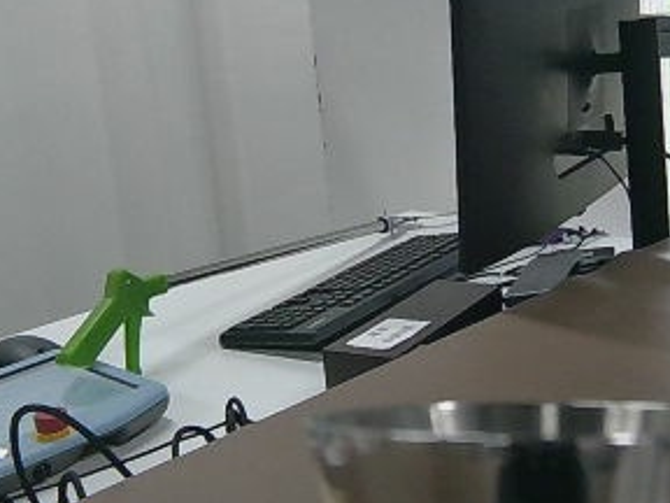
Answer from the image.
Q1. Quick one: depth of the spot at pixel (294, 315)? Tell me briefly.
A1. It's 4.1 ft away.

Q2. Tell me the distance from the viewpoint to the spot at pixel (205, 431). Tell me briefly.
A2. Roughly 2.8 ft.

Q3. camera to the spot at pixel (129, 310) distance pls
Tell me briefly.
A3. Estimated at 3.8 ft.

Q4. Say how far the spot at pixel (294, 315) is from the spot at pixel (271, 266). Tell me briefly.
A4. 1.1 ft or so.

